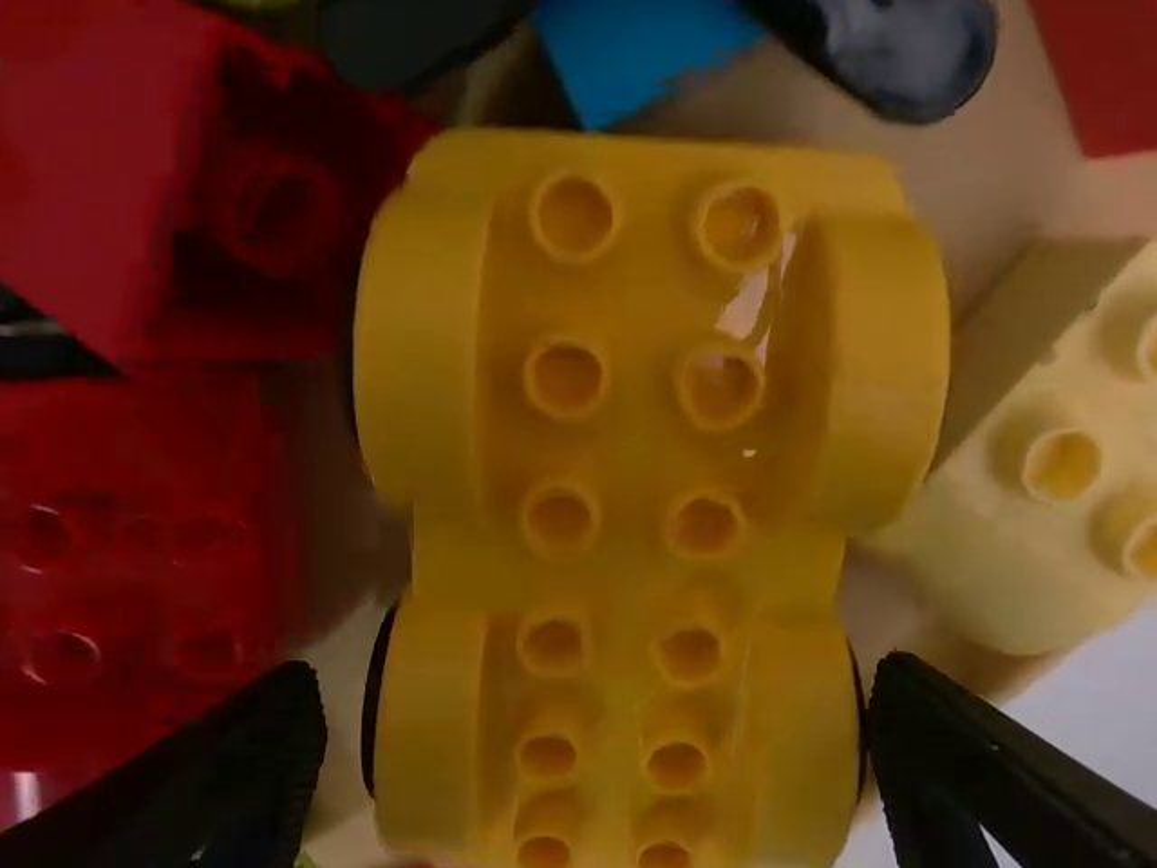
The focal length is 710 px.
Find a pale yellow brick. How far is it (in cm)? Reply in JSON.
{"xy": [1058, 443], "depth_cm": 7.7}
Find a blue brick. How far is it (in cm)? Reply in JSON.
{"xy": [642, 46], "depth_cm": 6.8}
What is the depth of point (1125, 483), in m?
0.078
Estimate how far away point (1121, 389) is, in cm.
7.6
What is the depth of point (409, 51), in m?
0.064
